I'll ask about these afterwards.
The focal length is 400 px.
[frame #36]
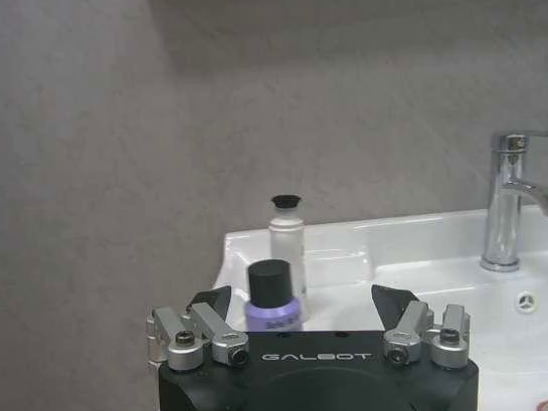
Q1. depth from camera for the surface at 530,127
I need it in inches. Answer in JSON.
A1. {"result_in": 22.3}

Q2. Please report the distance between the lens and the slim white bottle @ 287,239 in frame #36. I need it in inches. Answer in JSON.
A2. {"result_in": 16.8}

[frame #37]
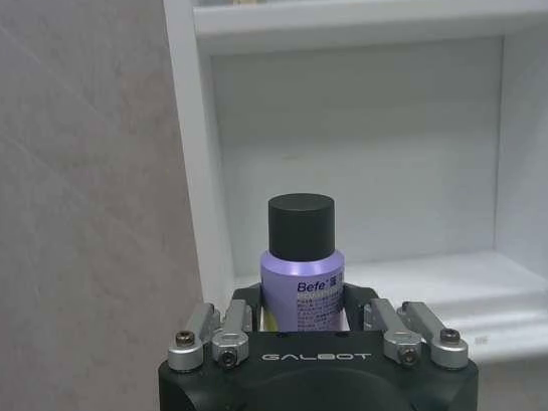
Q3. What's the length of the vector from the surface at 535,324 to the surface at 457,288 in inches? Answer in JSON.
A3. {"result_in": 2.4}

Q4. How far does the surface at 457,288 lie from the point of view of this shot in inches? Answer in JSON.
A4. {"result_in": 12.5}

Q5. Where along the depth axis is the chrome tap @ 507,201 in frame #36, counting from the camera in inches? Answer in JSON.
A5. {"result_in": 19.8}

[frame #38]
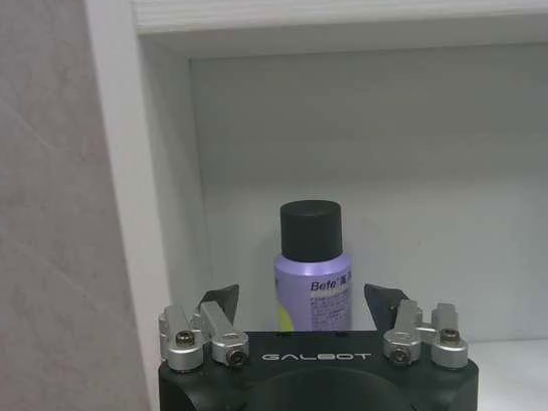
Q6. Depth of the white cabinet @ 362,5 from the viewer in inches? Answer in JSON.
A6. {"result_in": 5.8}

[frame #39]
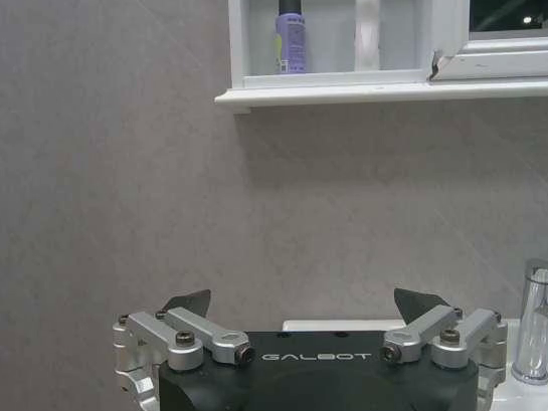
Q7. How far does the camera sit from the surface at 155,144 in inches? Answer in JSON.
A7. {"result_in": 26.5}

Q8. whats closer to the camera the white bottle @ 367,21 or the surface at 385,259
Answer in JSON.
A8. {"result": "white bottle @ 367,21"}

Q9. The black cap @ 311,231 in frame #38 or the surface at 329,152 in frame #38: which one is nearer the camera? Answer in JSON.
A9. {"result": "black cap @ 311,231 in frame #38"}

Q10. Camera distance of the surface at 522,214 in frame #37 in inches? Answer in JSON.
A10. {"result_in": 13.2}

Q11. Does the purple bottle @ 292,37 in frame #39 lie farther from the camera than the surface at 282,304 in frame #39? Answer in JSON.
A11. {"result": false}

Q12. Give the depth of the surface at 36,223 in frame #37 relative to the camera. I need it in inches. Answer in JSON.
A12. {"result_in": 14.0}

